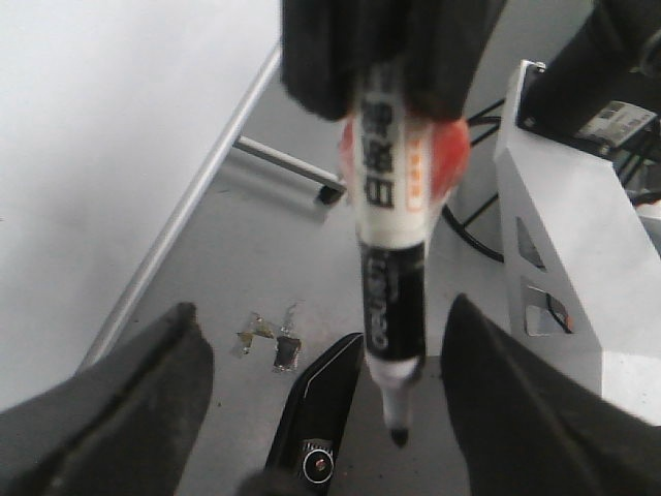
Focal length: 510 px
Prompt: What's the camera depth reading for the point at <153, 337>?
Response: 0.099 meters

Prompt: how far behind the point at <535, 190>, depth-wise, is the point at <280, 264>?
Response: 0.770 meters

Prompt: Tell me how far into the scene the point at <134, 213> sits, measured from the camera.
Response: 0.382 meters

Prompt: Is the point at <263, 300> farther from the camera than the point at <228, 32>?
Response: Yes

Prompt: Work out how far the point at <280, 264> is from the point at <535, 190>.
Response: 0.839 meters

Prompt: What's the camera's distance to the point at <75, 455>?
Response: 0.066 meters

